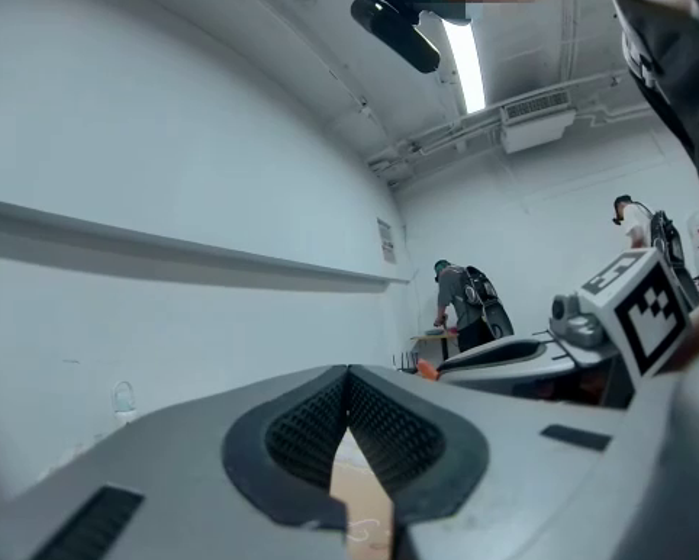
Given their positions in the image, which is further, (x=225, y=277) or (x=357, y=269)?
(x=357, y=269)

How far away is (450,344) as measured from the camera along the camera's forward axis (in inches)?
96.02

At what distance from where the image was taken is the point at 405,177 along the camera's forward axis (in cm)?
295.9

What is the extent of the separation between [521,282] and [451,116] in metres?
2.088

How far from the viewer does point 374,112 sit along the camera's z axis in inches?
77.34

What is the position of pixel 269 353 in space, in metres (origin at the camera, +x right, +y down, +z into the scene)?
(-0.446, 0.418, 1.169)

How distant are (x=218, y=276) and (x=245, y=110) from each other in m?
1.087

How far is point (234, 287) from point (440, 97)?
266.0 centimetres

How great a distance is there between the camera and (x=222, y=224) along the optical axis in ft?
3.018

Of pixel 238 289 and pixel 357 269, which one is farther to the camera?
pixel 357 269

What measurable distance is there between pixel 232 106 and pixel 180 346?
4.560ft

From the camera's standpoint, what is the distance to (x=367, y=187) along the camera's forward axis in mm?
2395

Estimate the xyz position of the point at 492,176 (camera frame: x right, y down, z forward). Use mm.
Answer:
(1907, -1325, 2408)

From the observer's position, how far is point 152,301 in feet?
2.426

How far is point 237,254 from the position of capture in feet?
3.353

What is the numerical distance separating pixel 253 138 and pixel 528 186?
120.66 inches

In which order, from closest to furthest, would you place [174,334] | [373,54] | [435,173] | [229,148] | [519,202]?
[174,334] < [229,148] < [373,54] < [519,202] < [435,173]

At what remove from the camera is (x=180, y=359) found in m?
0.795

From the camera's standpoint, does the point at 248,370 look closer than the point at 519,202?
Yes

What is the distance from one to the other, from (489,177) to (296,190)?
256.1cm

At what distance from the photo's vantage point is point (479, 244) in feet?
8.162

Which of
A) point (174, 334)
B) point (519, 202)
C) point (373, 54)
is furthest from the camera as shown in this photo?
point (519, 202)

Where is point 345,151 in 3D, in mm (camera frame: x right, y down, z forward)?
(-33, -1401, 2143)
